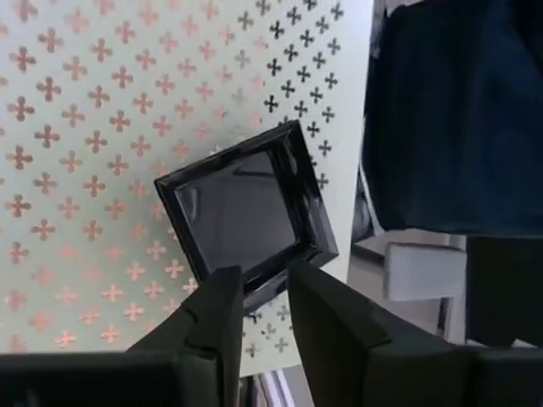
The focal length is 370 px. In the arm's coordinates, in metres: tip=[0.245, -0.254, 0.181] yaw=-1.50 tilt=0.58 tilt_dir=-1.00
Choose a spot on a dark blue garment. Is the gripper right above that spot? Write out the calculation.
Dark blue garment: at (474, 147)
Spot straight below the gripper: (205, 249)
Offset right in the picture ≈ 0.409 m
Offset up in the picture ≈ 0.060 m
Picture right, in the arm's axes = (cos(yaw), sin(yaw)) = (cos(-1.50), sin(-1.50)) = (0.071, -0.997)
Picture up, in the arm's axes = (-sin(yaw), cos(yaw)) = (0.997, 0.071)
Move = offset right × picture right + offset up × picture up = 0.409 × (0.071, -0.997) + 0.060 × (0.997, 0.071) = (0.089, -0.404) m
Goal = tip + move = (0.245, -0.254) + (0.089, -0.404) = (0.334, -0.658) m
Length of the move = √(0.089² + (-0.404)²) = 0.414 m
Lined up (within 0.02 m)? 0.414 ≥ 0.02, so no
